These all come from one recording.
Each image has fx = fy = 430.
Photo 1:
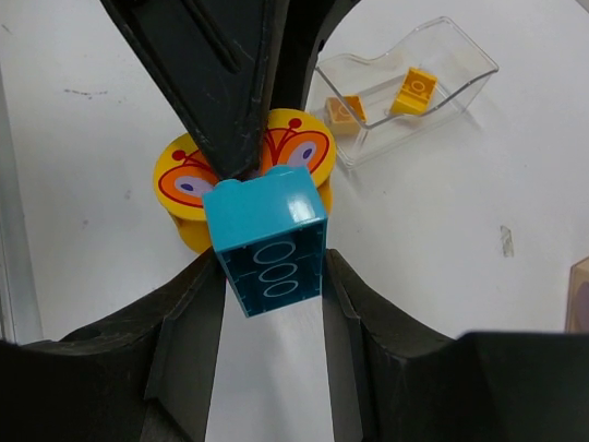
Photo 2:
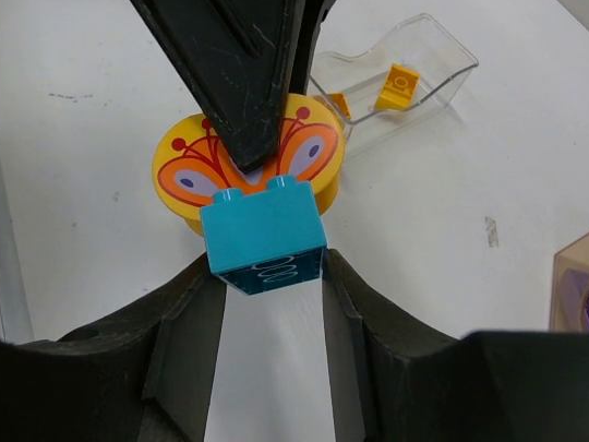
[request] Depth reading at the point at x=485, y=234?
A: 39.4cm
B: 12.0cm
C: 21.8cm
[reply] A: 39.4cm
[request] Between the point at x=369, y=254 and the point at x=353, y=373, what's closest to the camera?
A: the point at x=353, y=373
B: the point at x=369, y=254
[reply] A: the point at x=353, y=373
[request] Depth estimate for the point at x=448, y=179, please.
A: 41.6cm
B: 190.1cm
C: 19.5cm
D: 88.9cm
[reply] A: 41.6cm
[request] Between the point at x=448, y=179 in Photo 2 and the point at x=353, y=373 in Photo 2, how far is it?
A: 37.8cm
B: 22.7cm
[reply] A: 37.8cm
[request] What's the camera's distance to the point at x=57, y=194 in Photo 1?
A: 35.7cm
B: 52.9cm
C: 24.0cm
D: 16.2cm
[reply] A: 35.7cm
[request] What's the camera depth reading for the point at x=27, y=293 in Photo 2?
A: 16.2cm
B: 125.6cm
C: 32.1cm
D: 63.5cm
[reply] C: 32.1cm
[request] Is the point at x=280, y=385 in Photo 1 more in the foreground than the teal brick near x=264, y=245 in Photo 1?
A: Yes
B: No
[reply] B: No
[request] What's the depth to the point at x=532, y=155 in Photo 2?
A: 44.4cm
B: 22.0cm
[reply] A: 44.4cm
